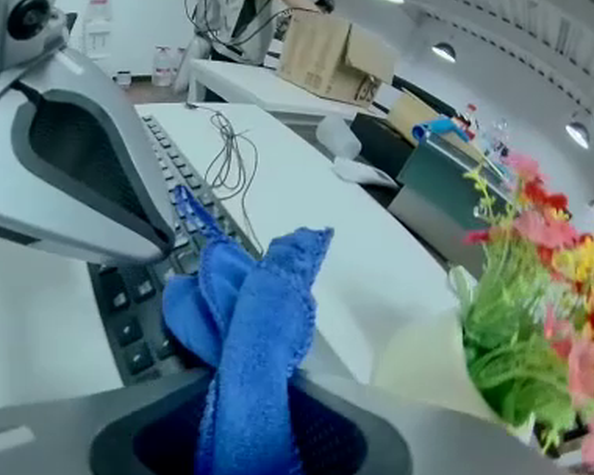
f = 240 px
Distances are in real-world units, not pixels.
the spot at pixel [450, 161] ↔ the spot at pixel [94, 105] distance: 37.2 centimetres.
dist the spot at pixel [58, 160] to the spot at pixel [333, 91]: 101.5 centimetres.
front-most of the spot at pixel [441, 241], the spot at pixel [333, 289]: The spot at pixel [333, 289].
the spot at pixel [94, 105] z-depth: 7.4 centimetres.
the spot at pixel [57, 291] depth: 12.0 centimetres.
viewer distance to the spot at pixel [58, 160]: 7.6 centimetres.
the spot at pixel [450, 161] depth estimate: 29.5 centimetres.
